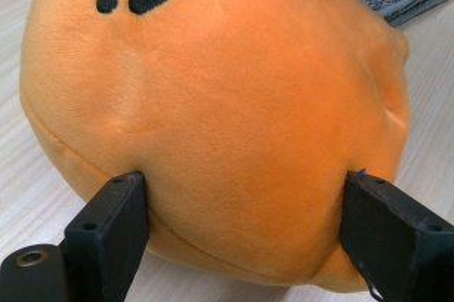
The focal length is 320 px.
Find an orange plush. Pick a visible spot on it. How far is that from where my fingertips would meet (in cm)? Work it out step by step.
Where the fingertips would meet: pixel (245, 196), depth ≈ 11.2 cm
Orange plush: pixel (234, 96), depth ≈ 7.6 cm
Forward = object depth - fingertip depth = 7.6 - 11.2 = -3.6 cm
Right of the fingertips ≈ -0.6 cm
Down from the fingertips ≈ -2.6 cm
Distance = sqrt(forward^2 + right^2 + down^2) = sqrt((-3.6)^2 + (-0.6)^2 + (-2.6)^2) = 4.5 cm
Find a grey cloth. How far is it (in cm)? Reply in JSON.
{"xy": [397, 17], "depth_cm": 22.7}
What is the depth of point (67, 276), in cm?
6.3
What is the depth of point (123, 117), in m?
0.081
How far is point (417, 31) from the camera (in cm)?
24.1
